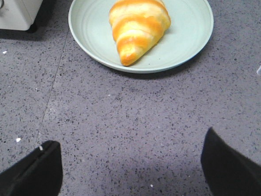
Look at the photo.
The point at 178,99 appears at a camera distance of 10.5 inches.
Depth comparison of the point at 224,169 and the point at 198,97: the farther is the point at 198,97.
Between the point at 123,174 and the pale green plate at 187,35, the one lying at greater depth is the pale green plate at 187,35.
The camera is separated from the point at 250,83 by 11.0 inches.
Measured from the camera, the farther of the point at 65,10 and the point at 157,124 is the point at 65,10.
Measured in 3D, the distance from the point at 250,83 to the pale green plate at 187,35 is 4.0 inches.
